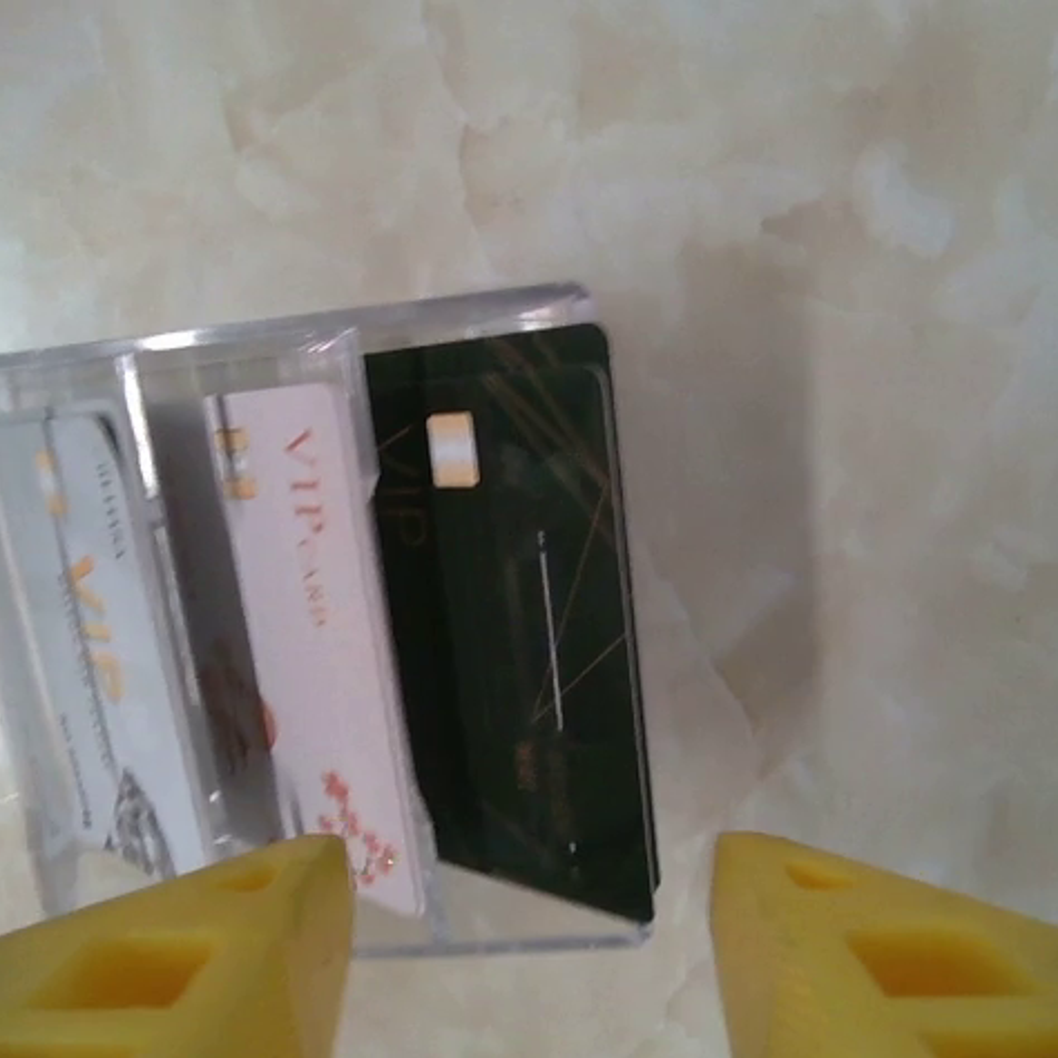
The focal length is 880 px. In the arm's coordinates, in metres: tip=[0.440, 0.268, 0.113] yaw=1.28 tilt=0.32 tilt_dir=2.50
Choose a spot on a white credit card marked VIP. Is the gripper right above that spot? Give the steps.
White credit card marked VIP: at (295, 503)
Where the gripper would land: (495, 720)
Gap right in the picture ≈ -0.030 m
Gap up in the picture ≈ 0.035 m
Picture right, in the arm's axes = (cos(yaw), sin(yaw)) = (cos(1.28), sin(1.28)) = (0.287, 0.958)
Picture up, in the arm's axes = (-sin(yaw), cos(yaw)) = (-0.958, 0.287)
Move = gap right · picture right + gap up · picture up = -0.030 · (0.287, 0.958) + 0.035 · (-0.958, 0.287) = (-0.042, -0.019) m
Goal = tip + move = (0.440, 0.268) + (-0.042, -0.019) = (0.398, 0.249) m
Length of the move = √((-0.042)² + (-0.019)²) = 0.046 m
Lined up (within 0.02 m)? 0.046 ≥ 0.02, so no
